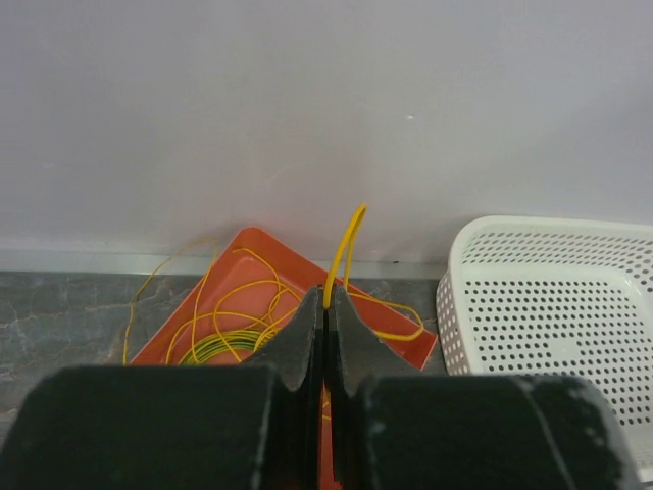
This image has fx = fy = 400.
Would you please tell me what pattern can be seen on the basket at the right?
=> It has rows of small holes all over it.
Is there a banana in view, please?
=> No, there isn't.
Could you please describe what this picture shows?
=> A dark two-fingered gripper holds a loop of yellow cable above an orange tray containing more cable, with a white perforated basket to the right on a grey surface.
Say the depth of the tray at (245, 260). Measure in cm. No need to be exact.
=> 40 centimeters
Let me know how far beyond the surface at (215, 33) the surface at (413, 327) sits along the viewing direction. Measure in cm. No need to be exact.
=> 15 centimeters
